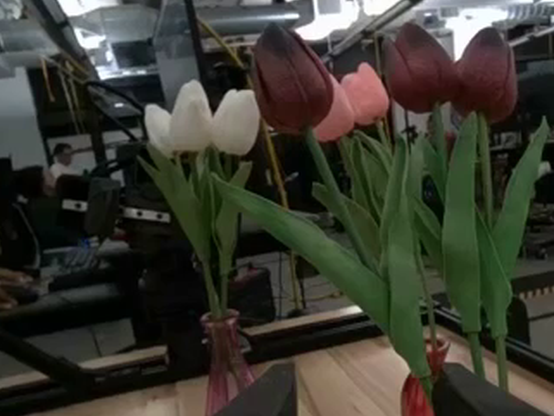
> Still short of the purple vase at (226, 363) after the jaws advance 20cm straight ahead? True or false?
True.
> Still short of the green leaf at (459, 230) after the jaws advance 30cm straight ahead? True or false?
False.
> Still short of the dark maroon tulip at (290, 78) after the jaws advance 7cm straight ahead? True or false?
True.
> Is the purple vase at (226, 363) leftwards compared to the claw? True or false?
True.
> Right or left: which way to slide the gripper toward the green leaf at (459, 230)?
Going by the photo, right.
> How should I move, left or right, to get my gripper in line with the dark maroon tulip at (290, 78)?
Looks like left.
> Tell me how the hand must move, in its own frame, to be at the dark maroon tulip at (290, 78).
It's 2.2cm to the left, 5.7cm up and 14.8cm forward in the gripper's frame.
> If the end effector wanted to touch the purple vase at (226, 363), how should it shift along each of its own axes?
The TCP reaches the purple vase at (226, 363) after a tool-frame translation of 7.9cm to the left, 14.2cm down and 27.7cm forward.
